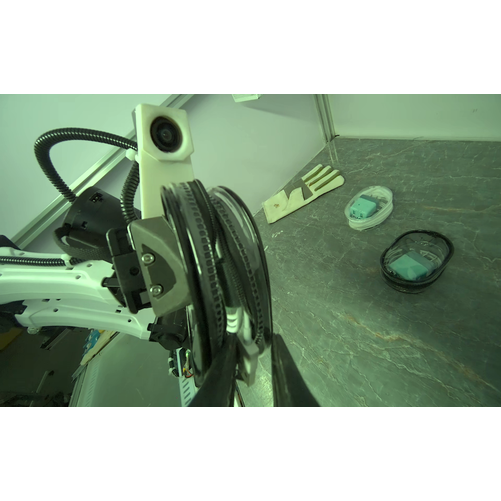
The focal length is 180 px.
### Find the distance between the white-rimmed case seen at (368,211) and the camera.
Roughly 15.1 inches.

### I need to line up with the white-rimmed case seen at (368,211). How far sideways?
9.9 inches to the right to line up with the white-rimmed case seen at (368,211).

